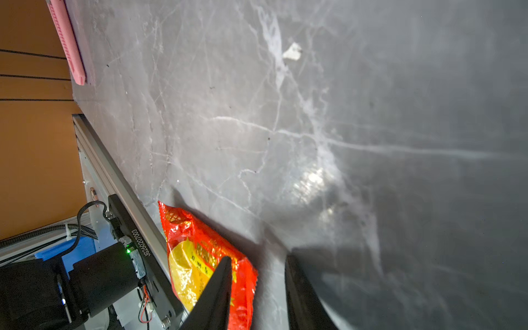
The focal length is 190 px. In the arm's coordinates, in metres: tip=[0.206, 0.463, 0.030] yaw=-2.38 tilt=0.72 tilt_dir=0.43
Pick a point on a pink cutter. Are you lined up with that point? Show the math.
Pink cutter: pixel (74, 64)
Where the gripper would land if lowered straight down: (268, 252)
Offset right in the image: about -0.315 m
Offset up in the image: about 0.126 m
Image right, in the arm's axes = (cos(yaw), sin(yaw)) = (cos(-2.38), sin(-2.38)) = (-0.724, -0.690)
Image up, in the arm's axes = (-sin(yaw), cos(yaw)) = (0.690, -0.724)
Move = offset right * image right + offset up * image up = -0.315 * (-0.724, -0.690) + 0.126 * (0.690, -0.724) = (0.315, 0.126) m
New position = tip + move = (0.206, 0.463) + (0.315, 0.126) = (0.521, 0.589) m
Length of the move = sqrt(0.315^2 + 0.126^2) = 0.339 m
Lined up (within 0.02 m)? 0.339 >= 0.02, so no
